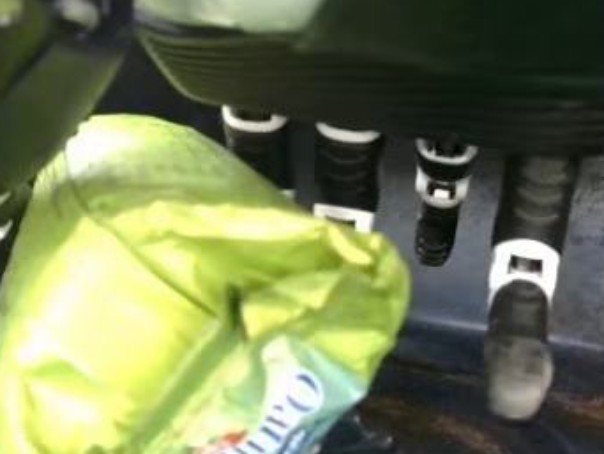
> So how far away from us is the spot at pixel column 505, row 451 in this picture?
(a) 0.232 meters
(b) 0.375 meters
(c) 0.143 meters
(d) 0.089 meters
(a)
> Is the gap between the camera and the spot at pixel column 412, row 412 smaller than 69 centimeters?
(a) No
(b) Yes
(b)
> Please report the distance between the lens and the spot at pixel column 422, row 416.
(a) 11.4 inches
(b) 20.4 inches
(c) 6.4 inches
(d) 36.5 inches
(a)
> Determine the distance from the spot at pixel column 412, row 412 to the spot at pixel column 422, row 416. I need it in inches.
0.2 inches.
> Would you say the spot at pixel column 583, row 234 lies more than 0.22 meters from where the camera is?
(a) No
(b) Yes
(b)
